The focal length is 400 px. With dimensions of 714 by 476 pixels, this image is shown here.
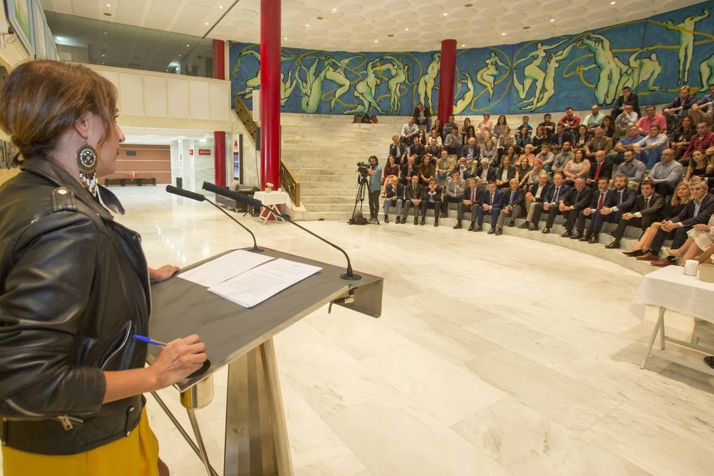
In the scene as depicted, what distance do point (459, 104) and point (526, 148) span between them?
5.59 m

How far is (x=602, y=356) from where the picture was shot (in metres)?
3.00

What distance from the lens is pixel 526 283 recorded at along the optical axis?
4.71m

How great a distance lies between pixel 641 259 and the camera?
5.59 m

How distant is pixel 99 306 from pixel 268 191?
8167 mm

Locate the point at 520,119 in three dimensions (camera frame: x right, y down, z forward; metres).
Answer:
(5.12, -3.75, 12.71)

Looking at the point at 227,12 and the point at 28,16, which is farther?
the point at 227,12

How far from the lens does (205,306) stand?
1013 mm

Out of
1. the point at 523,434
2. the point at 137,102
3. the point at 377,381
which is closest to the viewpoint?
the point at 523,434

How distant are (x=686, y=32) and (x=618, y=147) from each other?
4411 millimetres

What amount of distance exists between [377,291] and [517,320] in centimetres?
273

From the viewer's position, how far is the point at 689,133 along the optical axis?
7083 millimetres

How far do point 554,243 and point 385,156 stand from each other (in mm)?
6949

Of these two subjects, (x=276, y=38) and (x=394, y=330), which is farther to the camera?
(x=276, y=38)

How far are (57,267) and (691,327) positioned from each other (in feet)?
15.2

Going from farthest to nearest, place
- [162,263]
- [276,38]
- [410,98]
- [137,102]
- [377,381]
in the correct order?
[410,98] → [137,102] → [276,38] → [162,263] → [377,381]

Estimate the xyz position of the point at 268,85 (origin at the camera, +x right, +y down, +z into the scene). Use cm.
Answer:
(-198, -338, 859)

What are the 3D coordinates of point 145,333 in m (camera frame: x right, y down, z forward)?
(-0.42, 0.19, 0.78)

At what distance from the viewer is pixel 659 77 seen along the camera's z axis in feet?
32.8

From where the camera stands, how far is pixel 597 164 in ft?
24.3

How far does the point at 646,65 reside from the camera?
33.2ft

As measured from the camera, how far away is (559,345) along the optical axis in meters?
3.13

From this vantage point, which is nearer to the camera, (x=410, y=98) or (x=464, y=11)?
(x=464, y=11)
